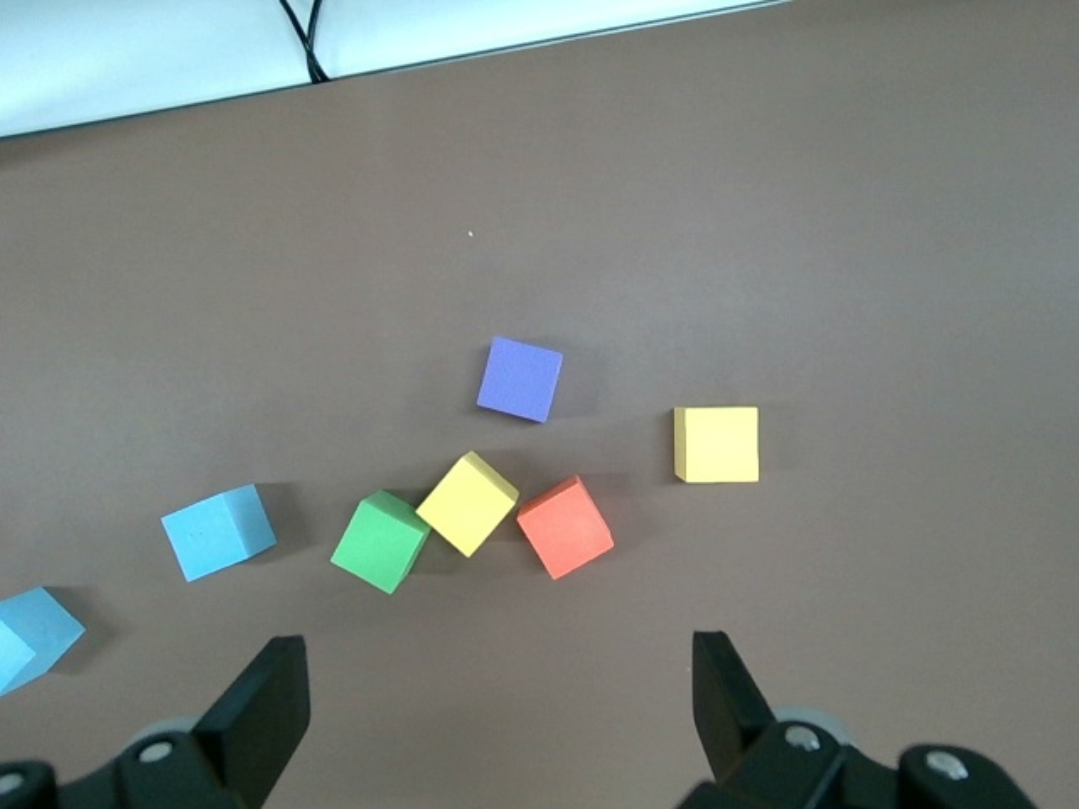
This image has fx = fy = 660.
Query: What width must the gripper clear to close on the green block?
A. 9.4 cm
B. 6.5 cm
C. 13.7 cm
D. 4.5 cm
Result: B
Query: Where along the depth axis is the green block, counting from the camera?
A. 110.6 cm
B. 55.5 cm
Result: B
